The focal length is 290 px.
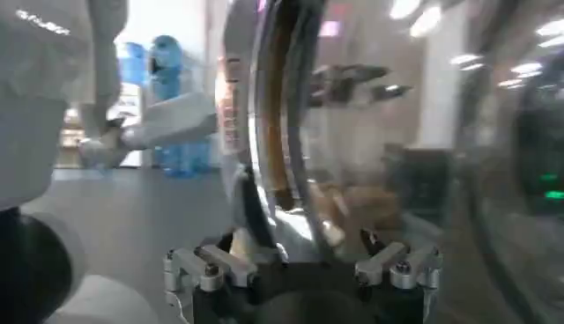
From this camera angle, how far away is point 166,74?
3.89 metres

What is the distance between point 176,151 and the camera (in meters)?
3.85

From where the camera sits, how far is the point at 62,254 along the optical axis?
0.37 meters

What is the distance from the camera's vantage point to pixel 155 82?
387.2 cm

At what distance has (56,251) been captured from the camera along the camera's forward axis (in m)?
0.37

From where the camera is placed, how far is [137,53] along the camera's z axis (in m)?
3.91
